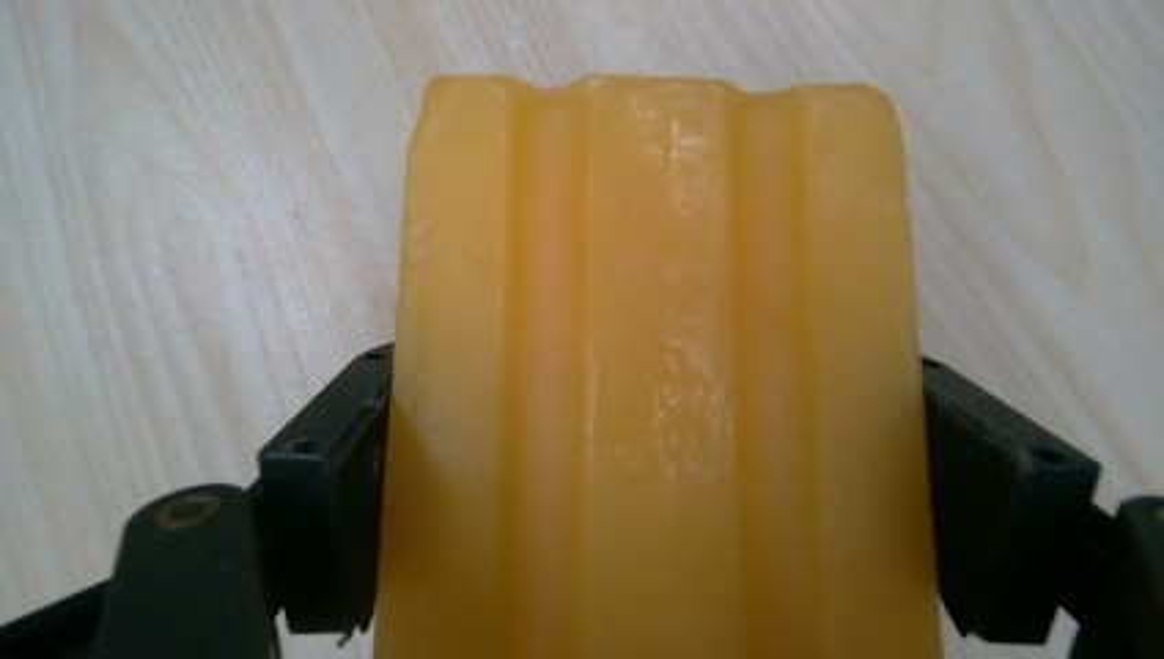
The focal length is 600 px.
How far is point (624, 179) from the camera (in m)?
0.080
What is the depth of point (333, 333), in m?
0.123
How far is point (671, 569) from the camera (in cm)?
7.1
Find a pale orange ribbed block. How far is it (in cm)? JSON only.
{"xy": [657, 501], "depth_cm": 7.3}
